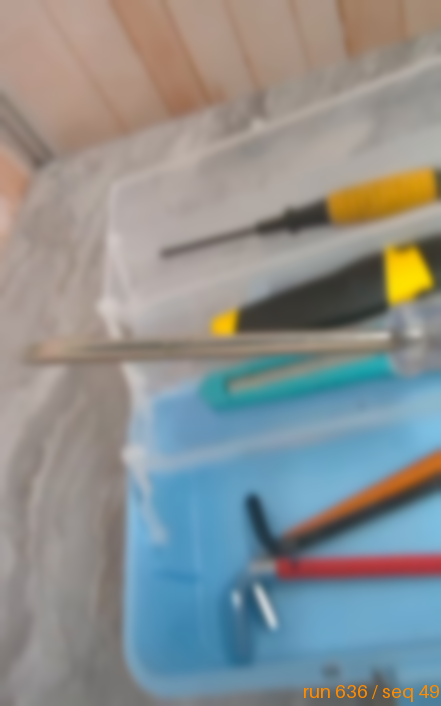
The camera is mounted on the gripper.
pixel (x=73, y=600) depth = 329 millimetres
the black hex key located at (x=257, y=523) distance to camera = 296 millimetres
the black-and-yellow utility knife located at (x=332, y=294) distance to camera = 263 millimetres
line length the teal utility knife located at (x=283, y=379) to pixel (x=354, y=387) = 37 millimetres
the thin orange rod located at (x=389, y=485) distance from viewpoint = 280 millimetres
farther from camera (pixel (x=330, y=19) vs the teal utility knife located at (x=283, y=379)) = pixel (x=330, y=19)
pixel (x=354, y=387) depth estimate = 249 millimetres
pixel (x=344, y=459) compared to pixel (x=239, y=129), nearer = pixel (x=344, y=459)
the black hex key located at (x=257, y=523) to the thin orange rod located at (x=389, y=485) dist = 81 millimetres
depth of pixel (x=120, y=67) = 611 millimetres
